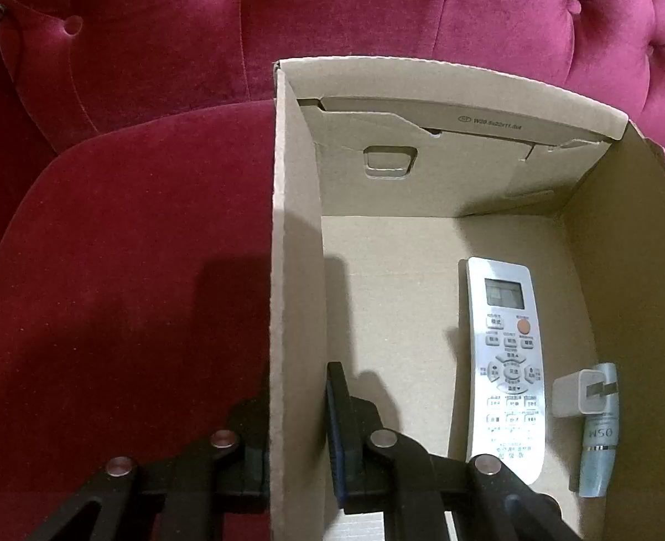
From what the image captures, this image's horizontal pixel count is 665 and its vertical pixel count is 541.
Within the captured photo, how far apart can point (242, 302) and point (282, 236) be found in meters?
0.12

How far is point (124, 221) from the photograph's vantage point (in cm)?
23.4

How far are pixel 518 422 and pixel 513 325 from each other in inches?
2.19

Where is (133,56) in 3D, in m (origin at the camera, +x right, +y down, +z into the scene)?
(-0.189, -0.217, 0.248)

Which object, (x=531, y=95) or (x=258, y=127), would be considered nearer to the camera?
(x=531, y=95)

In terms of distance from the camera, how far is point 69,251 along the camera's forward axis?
0.22 meters

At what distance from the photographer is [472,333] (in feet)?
0.59

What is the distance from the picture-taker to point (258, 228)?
229 millimetres

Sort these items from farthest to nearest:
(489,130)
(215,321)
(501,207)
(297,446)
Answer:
(501,207) → (215,321) → (489,130) → (297,446)

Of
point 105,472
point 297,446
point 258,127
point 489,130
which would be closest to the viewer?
point 105,472

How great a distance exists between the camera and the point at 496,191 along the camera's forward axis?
0.21 meters

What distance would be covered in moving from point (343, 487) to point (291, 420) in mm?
20

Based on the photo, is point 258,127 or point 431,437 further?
point 258,127

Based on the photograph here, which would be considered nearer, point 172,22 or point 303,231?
point 303,231

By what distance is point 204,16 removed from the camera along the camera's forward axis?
233mm

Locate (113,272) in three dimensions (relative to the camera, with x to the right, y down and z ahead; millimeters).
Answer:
(-158, 0, 211)

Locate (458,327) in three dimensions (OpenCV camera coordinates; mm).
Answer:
(77, 33, 195)

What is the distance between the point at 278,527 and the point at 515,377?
0.15m

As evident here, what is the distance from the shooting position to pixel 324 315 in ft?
0.40

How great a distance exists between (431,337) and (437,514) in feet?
0.48

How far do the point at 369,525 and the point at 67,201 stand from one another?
356mm

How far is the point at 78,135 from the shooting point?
30.0cm

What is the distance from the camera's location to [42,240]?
226mm
